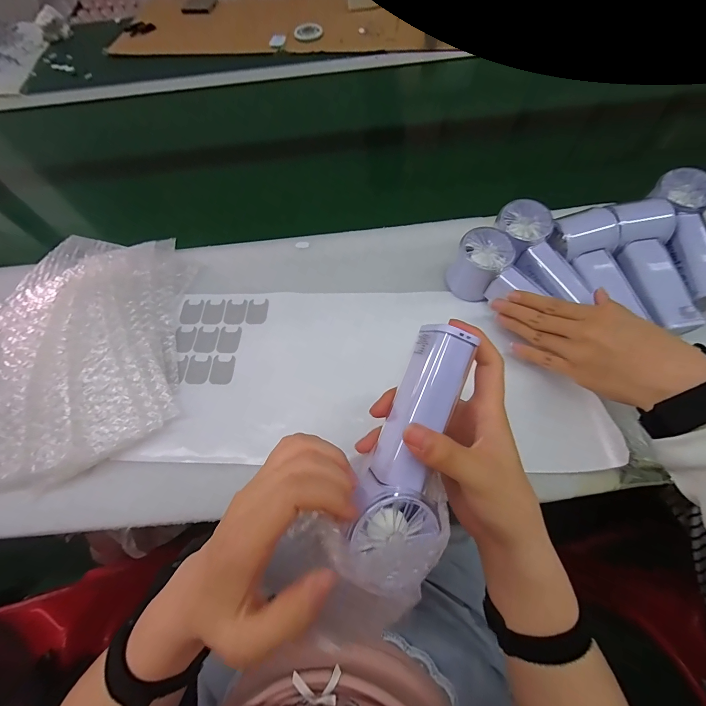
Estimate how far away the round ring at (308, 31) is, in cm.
68.6
